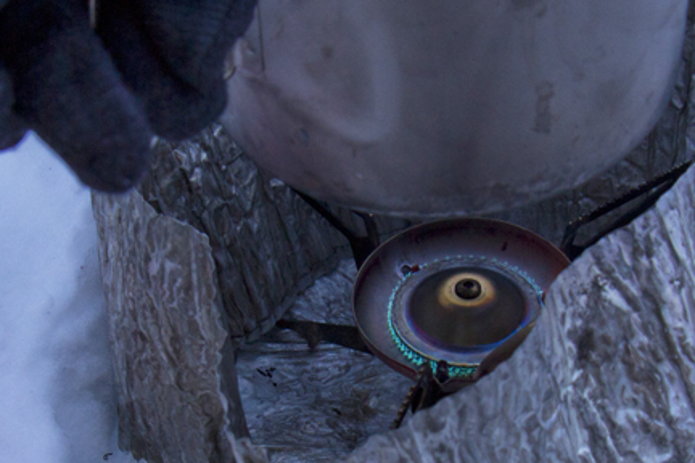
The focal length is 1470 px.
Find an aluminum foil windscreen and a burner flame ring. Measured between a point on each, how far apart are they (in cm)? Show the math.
Aluminum foil windscreen: at (557, 417), depth ≈ 40.4 cm
Burner flame ring: at (452, 295), depth ≈ 48.9 cm
Gap in the image plane ≈ 4.2 cm
Depth gap = 48.9 - 40.4 = 8.5 cm
Total distance = sqrt(gap in the image plane^2 + depth gap^2) = sqrt(4.2^2 + 8.5^2) = 9.5 cm
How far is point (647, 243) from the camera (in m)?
0.40
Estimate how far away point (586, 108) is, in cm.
40.5
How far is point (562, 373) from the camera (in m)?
0.40
